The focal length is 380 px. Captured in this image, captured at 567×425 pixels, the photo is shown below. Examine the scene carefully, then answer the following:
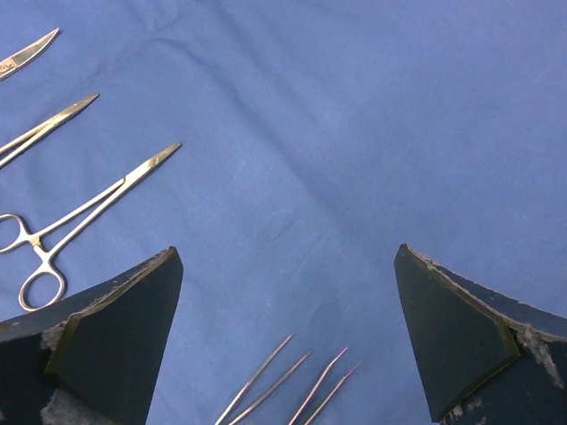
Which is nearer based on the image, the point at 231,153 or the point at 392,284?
the point at 392,284

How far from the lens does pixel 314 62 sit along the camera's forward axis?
0.273 meters

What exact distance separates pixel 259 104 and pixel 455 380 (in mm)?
217

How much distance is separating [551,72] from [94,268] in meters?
0.342

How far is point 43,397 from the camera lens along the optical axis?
68mm

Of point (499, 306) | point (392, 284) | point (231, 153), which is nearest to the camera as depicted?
point (499, 306)

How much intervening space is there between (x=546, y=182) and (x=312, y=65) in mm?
179

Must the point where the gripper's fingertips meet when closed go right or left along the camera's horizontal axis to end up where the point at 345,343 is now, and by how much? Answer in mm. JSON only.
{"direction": "right", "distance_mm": 36}

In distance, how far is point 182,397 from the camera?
22.9 centimetres

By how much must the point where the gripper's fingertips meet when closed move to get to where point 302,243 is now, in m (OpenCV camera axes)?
(0.011, 0.003, 0.097)

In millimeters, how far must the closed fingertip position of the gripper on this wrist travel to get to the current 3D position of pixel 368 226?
112

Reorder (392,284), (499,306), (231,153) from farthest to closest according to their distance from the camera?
(231,153), (392,284), (499,306)

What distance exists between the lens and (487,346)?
80 millimetres

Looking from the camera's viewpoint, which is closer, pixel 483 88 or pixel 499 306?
pixel 499 306

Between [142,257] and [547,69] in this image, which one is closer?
[142,257]

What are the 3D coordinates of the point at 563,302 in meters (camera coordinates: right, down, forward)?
(0.176, 0.057, 0.235)

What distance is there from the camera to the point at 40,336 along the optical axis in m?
0.068

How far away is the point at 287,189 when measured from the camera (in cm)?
25.4

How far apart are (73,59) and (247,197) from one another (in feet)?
0.536

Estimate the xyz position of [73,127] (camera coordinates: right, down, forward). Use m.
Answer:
(-0.144, -0.059, 0.266)

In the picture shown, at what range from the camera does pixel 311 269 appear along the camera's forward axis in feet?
0.795

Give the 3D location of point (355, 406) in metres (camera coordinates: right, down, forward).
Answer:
(0.043, 0.115, 0.225)

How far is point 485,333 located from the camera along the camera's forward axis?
0.265 ft

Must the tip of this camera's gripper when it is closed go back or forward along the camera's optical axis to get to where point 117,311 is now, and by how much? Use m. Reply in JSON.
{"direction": "back", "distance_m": 0.054}

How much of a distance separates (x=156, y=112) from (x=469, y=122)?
21.7 cm

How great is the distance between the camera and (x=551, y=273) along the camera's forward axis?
0.782 ft

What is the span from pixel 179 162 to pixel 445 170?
7.04 inches
